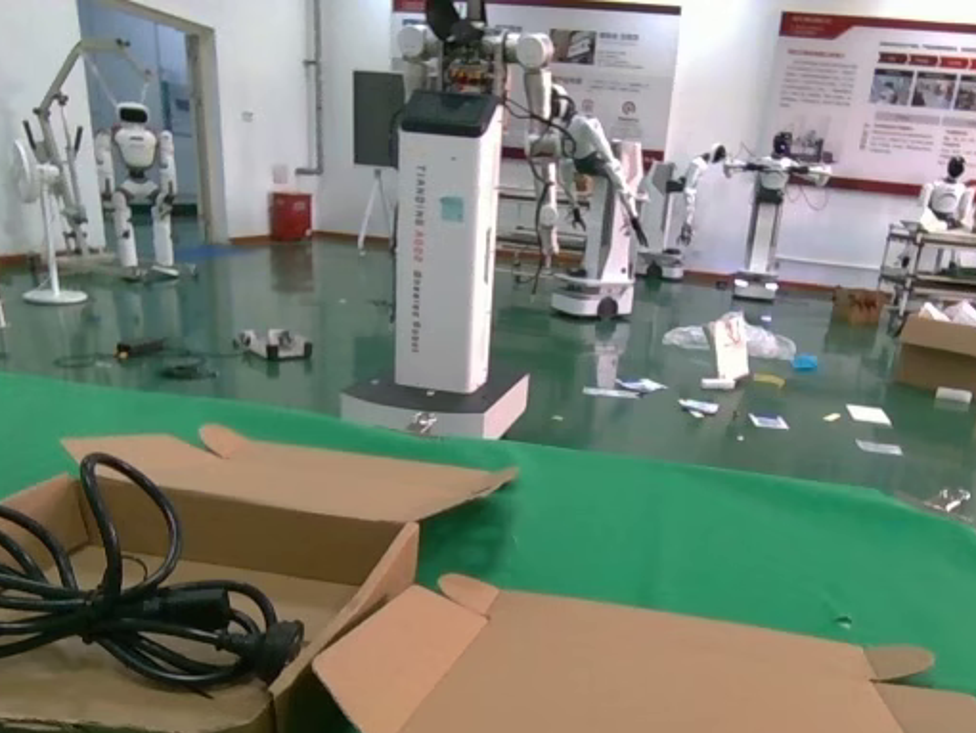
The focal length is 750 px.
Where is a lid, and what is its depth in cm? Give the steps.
Location: (356, 487)
Edge pixels: (64, 440), (475, 499)
Size in pixels = √((475 − 64)² + (499 − 440)²) = 415 px
Actual size ≈ 30.7 cm
Distance from the camera = focal length × actual size ÷ size in pixels = 750 × 30.7 ÷ 415 = 55.5 cm
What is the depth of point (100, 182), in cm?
524.1
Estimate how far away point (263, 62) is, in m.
6.318
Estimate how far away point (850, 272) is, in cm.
659.6
